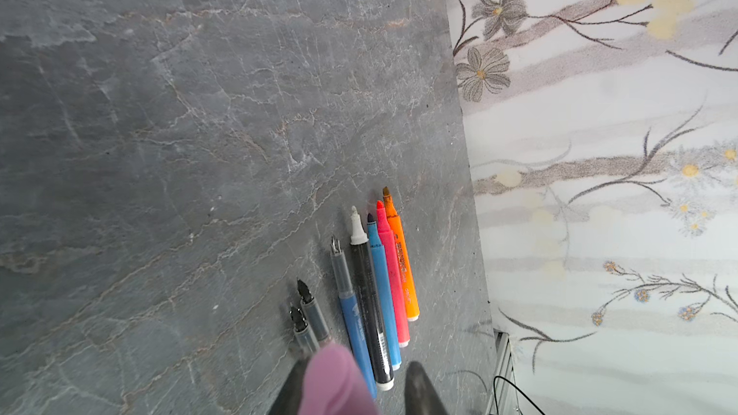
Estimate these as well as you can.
From the look of it, the pen at (361, 259) is 0.240 metres from the camera.
The left/right displacement of the pen at (361, 259) relative to the tool tip is 0.003 metres to the right.
